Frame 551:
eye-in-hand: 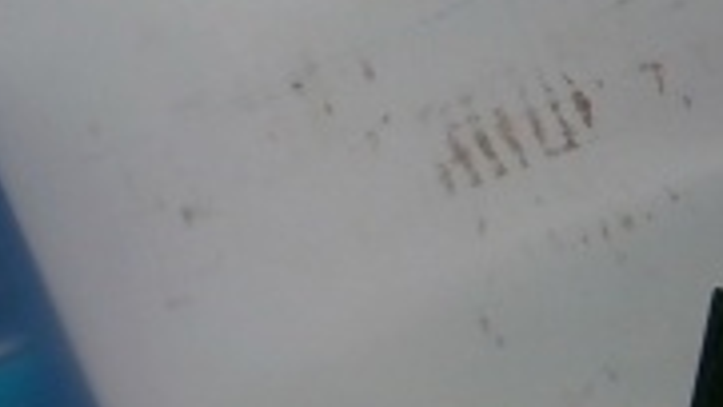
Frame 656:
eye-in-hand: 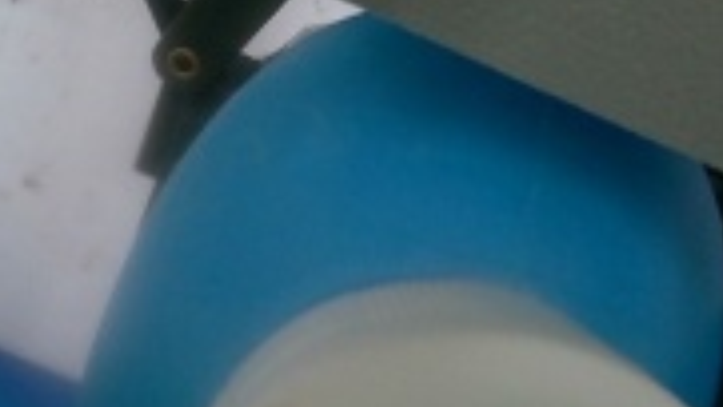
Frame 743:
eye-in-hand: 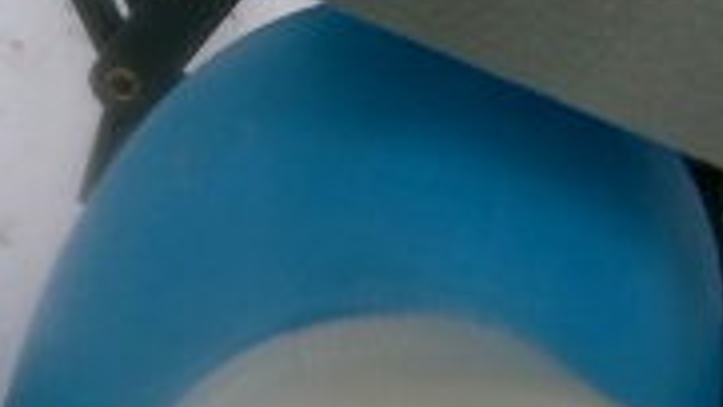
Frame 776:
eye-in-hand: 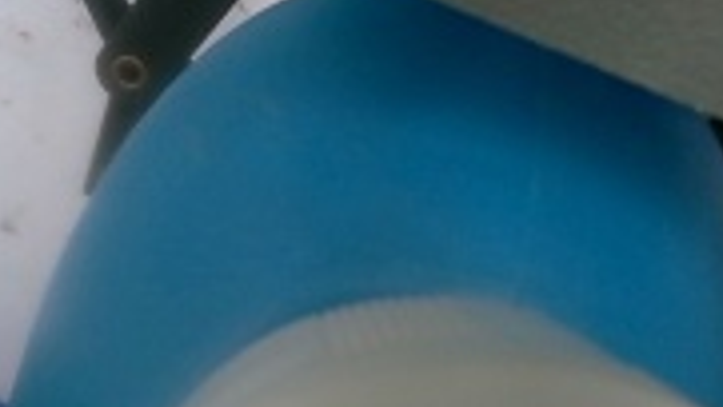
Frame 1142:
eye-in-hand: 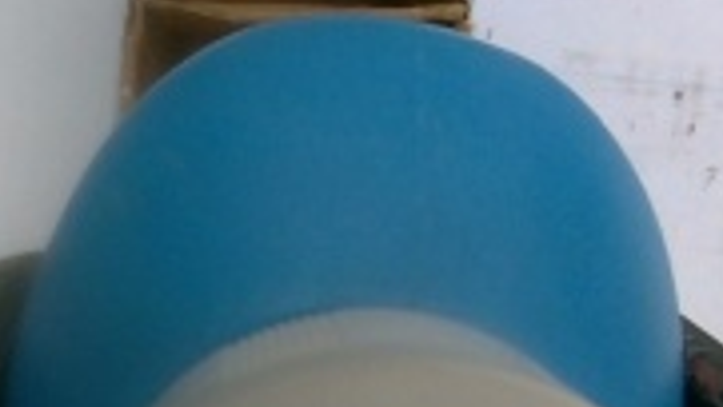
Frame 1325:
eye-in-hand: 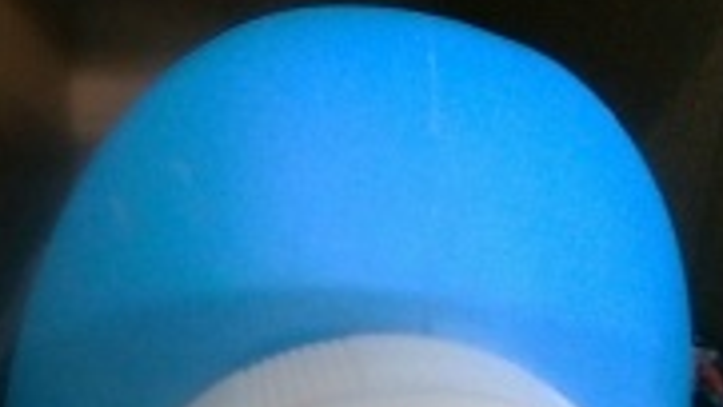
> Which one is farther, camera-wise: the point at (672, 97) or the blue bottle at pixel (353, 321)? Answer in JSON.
{"value": "point at (672, 97)"}
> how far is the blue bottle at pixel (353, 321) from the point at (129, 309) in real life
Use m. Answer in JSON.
{"value_m": 0.018}
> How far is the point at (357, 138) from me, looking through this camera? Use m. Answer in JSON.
{"value_m": 0.072}
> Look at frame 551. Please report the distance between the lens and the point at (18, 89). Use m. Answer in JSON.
{"value_m": 0.384}
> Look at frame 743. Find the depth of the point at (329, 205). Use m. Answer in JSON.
{"value_m": 0.074}
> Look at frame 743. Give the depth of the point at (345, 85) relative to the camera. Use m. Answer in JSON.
{"value_m": 0.081}
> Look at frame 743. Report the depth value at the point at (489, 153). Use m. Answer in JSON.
{"value_m": 0.079}
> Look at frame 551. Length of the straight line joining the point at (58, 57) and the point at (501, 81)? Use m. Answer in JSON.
{"value_m": 0.199}
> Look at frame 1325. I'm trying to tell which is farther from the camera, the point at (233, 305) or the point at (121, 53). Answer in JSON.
{"value": "point at (121, 53)"}
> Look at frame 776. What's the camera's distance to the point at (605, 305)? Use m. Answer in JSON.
{"value_m": 0.077}
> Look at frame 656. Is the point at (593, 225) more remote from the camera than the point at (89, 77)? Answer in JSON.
{"value": false}
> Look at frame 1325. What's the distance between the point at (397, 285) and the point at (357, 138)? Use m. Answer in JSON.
{"value_m": 0.012}
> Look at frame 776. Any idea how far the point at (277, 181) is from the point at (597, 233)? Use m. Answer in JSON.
{"value_m": 0.028}
